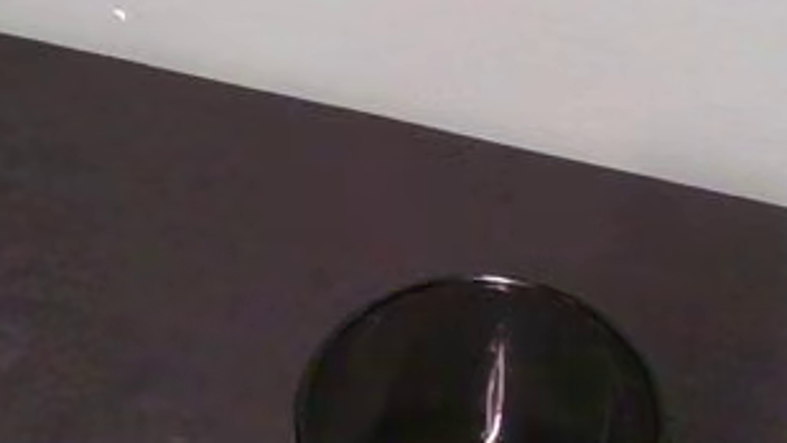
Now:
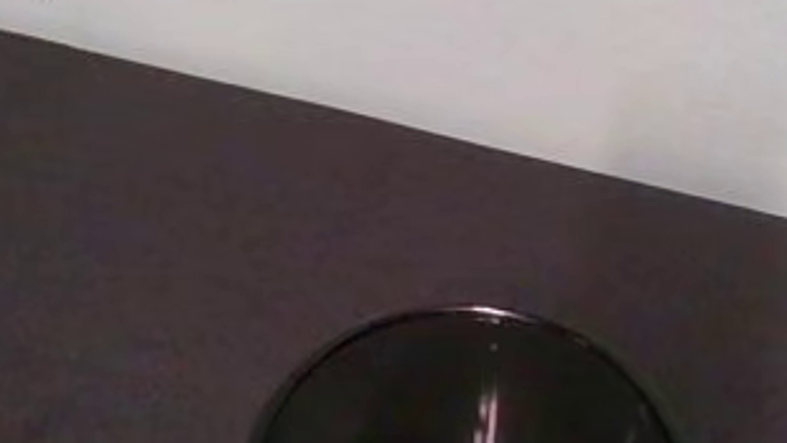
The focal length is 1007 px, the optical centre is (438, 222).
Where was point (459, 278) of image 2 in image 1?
[493, 260]
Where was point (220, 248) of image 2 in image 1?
[285, 234]
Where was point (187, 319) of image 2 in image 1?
[259, 294]
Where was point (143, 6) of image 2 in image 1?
[209, 25]
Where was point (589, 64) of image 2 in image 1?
[608, 72]
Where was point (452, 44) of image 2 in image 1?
[486, 55]
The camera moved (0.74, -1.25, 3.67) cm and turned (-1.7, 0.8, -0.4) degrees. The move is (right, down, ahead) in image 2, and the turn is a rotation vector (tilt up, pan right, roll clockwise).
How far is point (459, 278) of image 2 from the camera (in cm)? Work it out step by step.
In image 1: (493, 260)
Lens distortion: small
Corrected for the turn = (493, 260) rotated by (1.7, -0.8, 0.4) degrees = (479, 230)
Shift in y = 230 - 278 = -48 px
Pixels from centre = 230 - 222 = 8 px
Depth = (focal length × move down - pixels from centre × move ahead) / shift = (1007 × (-1.25) - 8 × 3.67) / (-48) = (-1258.75 - 29.36) / (-48) = -1288.11 / (-48) = 26.8 cm
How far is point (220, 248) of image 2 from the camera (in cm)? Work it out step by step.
In image 1: (285, 234)
Lens distortion: small
Corrected for the turn = (285, 234) rotated by (1.7, -0.8, 0.4) degrees = (271, 203)
Shift in x = 271 - 220 = 51 px
Pixels from centre = 271 - 438 = -167 px
Depth = (focal length × move right - pixels from centre × move ahead) / shift = (1007 × 0.74 - (-167) × 3.67) / 51 = (745.18 - (-612.89)) / 51 = 1358.07 / 51 = 26.6 cm
